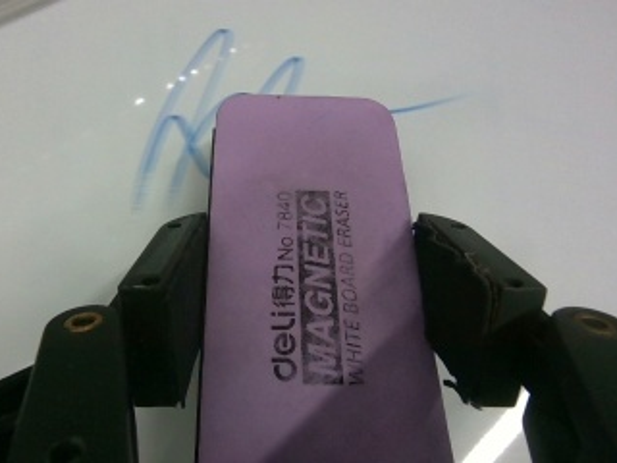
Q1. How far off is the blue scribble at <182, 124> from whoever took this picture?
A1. 147 millimeters.

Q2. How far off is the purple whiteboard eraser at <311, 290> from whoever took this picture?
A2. 86 millimeters.

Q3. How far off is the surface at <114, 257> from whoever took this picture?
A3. 124 millimeters.

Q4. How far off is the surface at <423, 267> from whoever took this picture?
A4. 89 millimeters.

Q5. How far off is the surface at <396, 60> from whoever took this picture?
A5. 173 millimeters.

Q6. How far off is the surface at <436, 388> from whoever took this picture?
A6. 81 millimeters.

